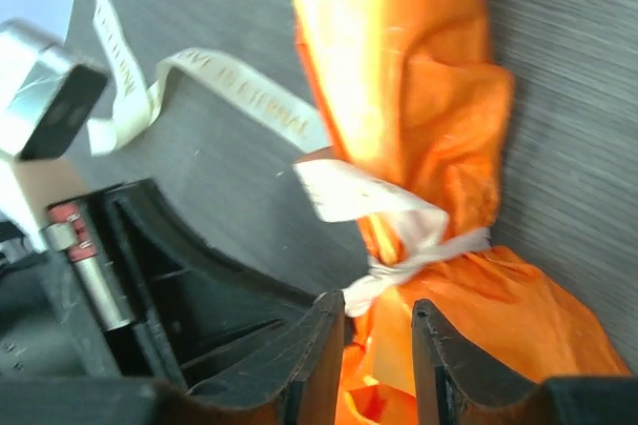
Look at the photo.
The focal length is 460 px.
How far does the limp cream ribbon located at (350, 195) sit from the gripper fingertips (centimetres)?
5.0 cm
How far does the orange paper located at (411, 88) sit from the gripper fingertips (centimetres)?
8.3 cm
